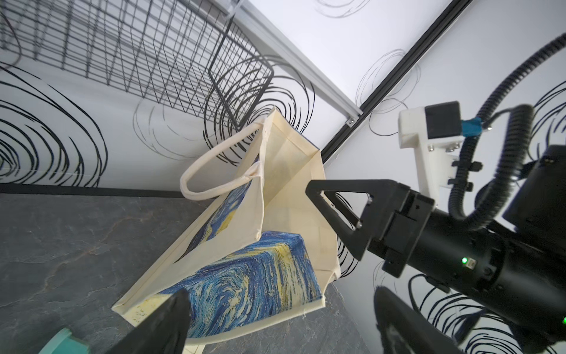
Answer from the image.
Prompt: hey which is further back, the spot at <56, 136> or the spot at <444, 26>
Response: the spot at <444, 26>

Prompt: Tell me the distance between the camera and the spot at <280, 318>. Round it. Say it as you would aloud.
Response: twenty-three centimetres

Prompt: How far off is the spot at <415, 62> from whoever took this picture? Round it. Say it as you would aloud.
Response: sixty centimetres

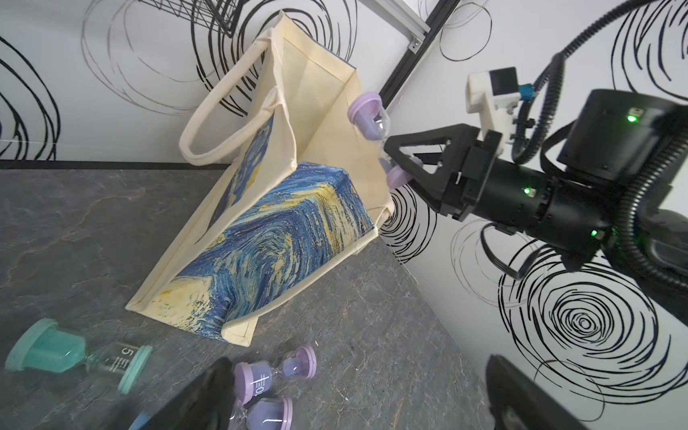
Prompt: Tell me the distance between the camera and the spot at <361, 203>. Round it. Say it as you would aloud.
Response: twenty-seven centimetres

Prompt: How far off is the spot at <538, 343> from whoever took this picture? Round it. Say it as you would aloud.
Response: fifty-eight centimetres

